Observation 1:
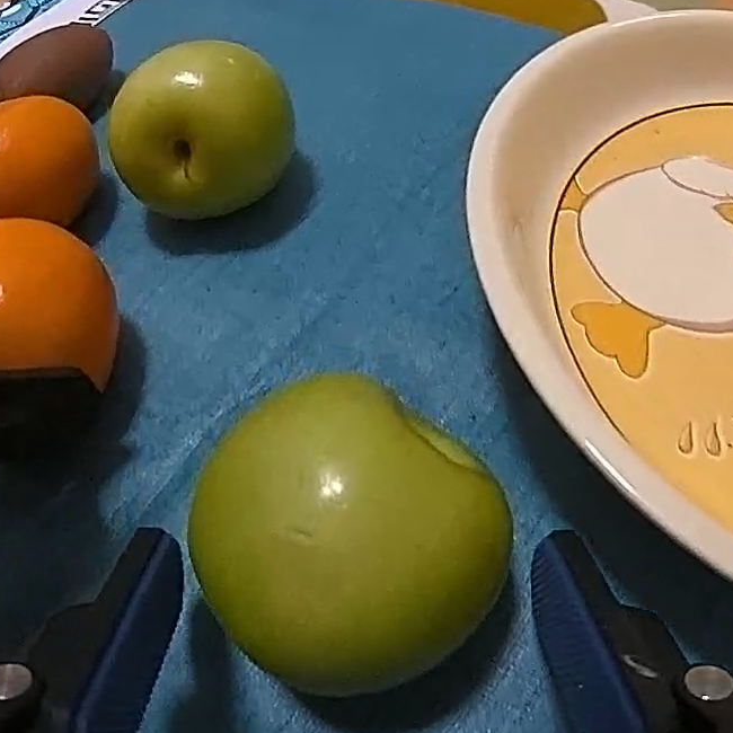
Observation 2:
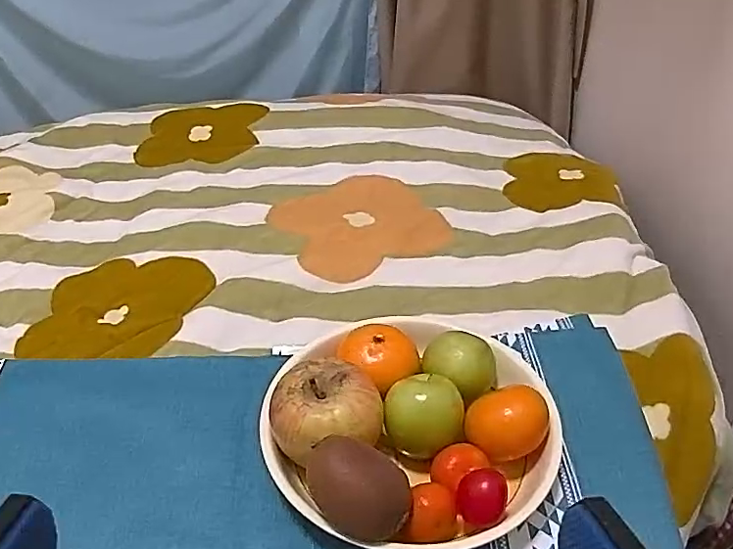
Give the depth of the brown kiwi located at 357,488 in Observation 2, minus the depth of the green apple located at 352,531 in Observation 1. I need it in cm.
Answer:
22.3 cm
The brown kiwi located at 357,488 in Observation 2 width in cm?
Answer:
6.5 cm
